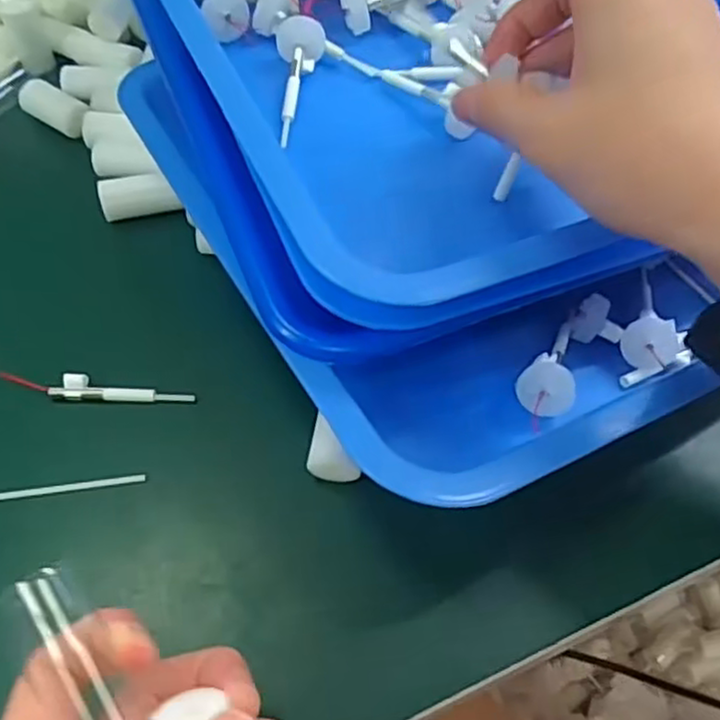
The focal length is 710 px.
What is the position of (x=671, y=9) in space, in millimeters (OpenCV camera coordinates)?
(85, -96, 193)

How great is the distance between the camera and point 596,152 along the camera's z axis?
0.663ft

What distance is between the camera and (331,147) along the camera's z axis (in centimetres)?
28.8

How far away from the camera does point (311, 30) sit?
1.005 feet

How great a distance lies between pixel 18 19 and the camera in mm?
418

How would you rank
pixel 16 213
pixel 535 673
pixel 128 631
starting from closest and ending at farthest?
pixel 128 631
pixel 16 213
pixel 535 673

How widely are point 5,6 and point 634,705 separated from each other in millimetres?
659

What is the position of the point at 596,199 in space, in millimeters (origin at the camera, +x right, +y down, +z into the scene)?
(69, -47, 207)

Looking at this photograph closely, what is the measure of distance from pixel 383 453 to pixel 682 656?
1.545 ft

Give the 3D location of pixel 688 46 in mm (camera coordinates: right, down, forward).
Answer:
(89, -85, 192)

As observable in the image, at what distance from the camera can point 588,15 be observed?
204mm

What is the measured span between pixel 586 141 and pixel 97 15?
1.133ft

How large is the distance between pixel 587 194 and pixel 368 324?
0.083 metres

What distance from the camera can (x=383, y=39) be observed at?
1.074 feet

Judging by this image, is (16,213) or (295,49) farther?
(16,213)

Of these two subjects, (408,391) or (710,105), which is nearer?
(710,105)

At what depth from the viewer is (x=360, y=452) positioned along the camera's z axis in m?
0.227

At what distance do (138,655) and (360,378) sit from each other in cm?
13.2

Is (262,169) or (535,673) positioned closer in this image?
(262,169)

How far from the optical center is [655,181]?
0.635 feet

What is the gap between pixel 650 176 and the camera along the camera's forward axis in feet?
0.637

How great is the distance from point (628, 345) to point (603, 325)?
12mm

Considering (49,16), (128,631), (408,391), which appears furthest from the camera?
(49,16)
